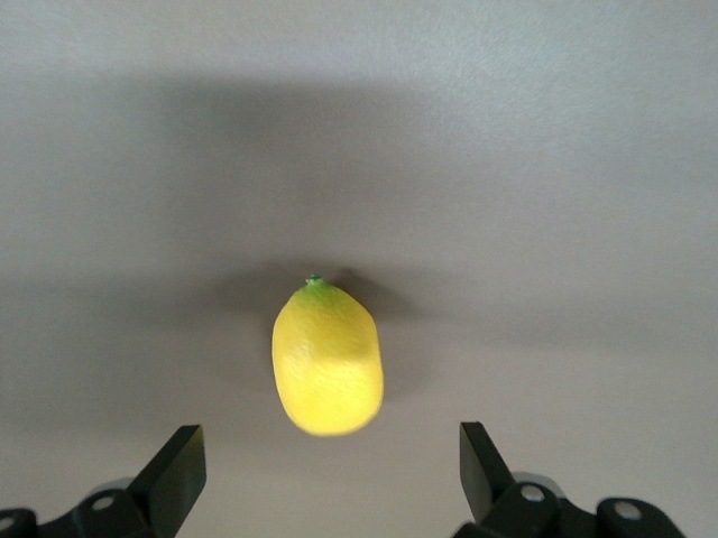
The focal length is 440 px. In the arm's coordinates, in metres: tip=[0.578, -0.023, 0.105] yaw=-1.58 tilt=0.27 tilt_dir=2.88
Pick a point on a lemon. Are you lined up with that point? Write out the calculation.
Lemon: at (325, 341)
Where the gripper would land: (346, 348)
Offset right in the image ≈ -0.009 m
Offset up in the image ≈ 0.004 m
Image right, in the arm's axes = (cos(yaw), sin(yaw)) = (cos(-1.58), sin(-1.58)) = (-0.009, -1.000)
Image up, in the arm's axes = (-sin(yaw), cos(yaw)) = (1.000, -0.009)
Move = offset right × image right + offset up × image up = -0.009 × (-0.009, -1.000) + 0.004 × (1.000, -0.009) = (0.004, 0.009) m
Goal = tip + move = (0.578, -0.023) + (0.004, 0.009) = (0.582, -0.014) m
Length of the move = √(0.004² + 0.009²) = 0.010 m
Lined up (within 0.02 m)? 0.010 < 0.02, so yes
